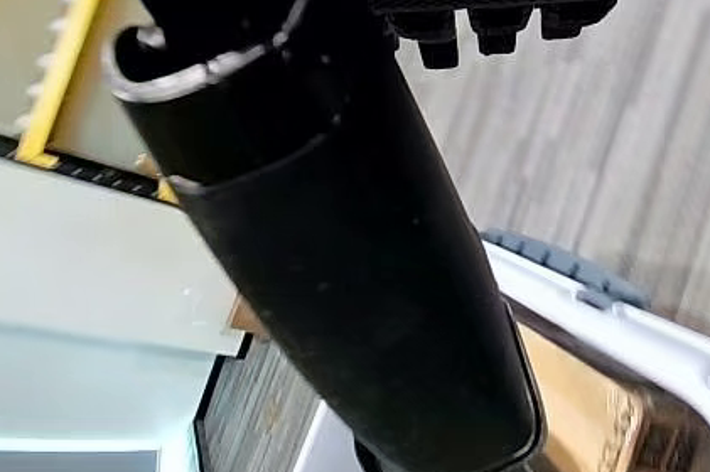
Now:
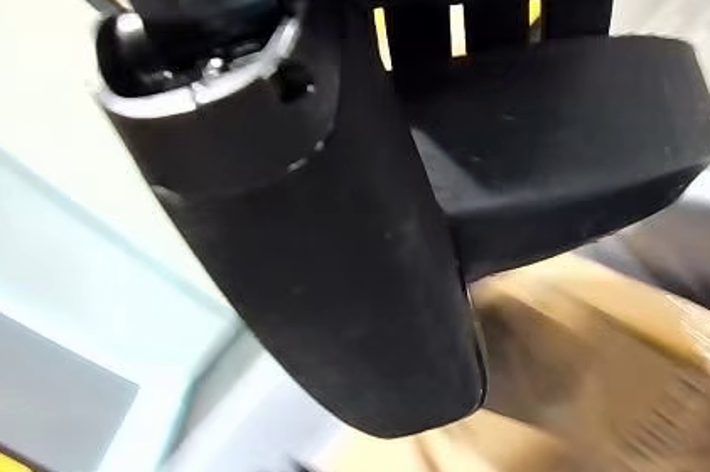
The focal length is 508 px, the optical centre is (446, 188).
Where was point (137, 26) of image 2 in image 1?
on the gripper
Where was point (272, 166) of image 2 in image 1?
on the gripper
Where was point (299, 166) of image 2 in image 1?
on the gripper
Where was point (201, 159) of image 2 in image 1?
on the gripper
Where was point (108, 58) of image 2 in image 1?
on the gripper
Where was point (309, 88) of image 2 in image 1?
on the gripper
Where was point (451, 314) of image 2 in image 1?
on the gripper
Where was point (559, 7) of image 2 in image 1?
on the gripper
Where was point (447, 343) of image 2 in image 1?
on the gripper
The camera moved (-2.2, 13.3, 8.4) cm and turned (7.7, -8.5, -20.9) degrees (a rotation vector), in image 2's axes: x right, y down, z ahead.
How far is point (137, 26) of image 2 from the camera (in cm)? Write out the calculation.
In image 1: it moves with the camera, so can't triangulate
Estimated depth: about 6.3 cm
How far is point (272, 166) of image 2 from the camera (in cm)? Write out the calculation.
In image 1: it moves with the camera, so can't triangulate
Estimated depth: about 6.2 cm
